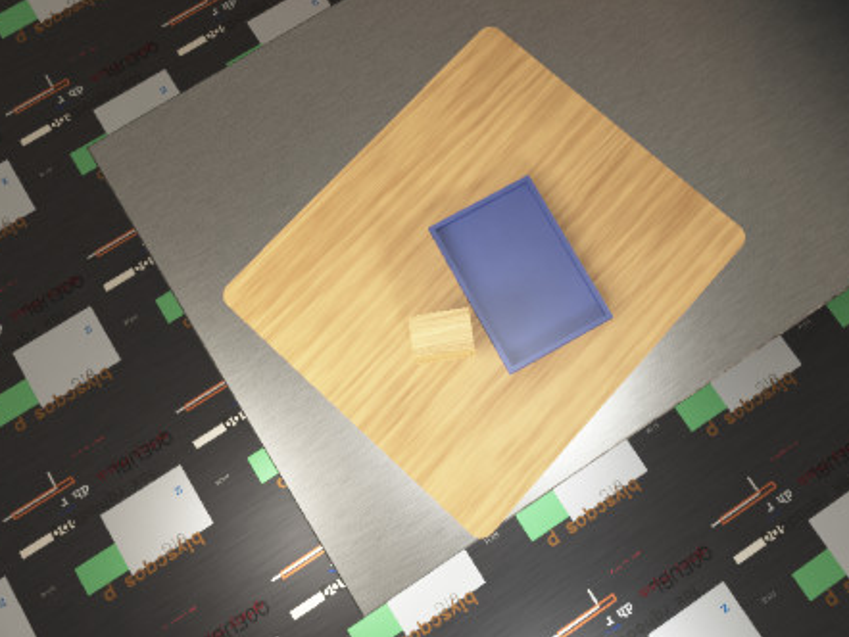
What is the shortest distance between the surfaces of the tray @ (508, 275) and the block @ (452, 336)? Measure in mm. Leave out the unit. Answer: 6
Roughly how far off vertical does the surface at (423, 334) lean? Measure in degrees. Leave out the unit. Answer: 90
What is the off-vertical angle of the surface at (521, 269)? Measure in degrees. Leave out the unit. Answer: 90
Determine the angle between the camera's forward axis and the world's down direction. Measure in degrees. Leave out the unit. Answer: 12
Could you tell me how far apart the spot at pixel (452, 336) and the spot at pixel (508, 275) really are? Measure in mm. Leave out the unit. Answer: 101
